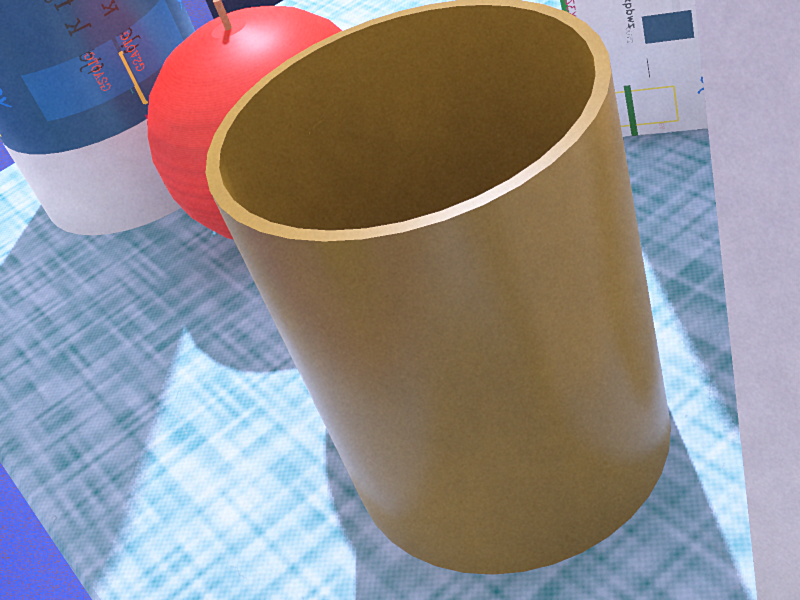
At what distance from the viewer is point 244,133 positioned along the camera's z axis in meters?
0.236

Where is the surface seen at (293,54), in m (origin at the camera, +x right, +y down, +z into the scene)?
(-0.034, -0.077, 0.331)

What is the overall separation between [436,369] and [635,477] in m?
0.071

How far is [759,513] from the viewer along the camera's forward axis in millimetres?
186

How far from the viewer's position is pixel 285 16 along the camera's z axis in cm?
34.4

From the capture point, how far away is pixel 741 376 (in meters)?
0.164

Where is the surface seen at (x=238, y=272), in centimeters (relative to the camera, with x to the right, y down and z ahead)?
(-5.8, -1.0, 37.5)

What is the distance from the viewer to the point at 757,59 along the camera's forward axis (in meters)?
0.123

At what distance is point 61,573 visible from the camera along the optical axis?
1.564 meters

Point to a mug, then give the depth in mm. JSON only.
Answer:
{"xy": [468, 307], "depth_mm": 197}

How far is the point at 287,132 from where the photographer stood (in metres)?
0.249

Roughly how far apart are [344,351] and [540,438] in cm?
4.7

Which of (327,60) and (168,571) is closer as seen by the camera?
(327,60)

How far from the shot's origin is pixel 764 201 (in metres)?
0.137

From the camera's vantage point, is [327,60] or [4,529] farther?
[4,529]

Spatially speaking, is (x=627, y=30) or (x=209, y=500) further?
(x=627, y=30)

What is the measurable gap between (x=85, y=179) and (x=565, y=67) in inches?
9.02
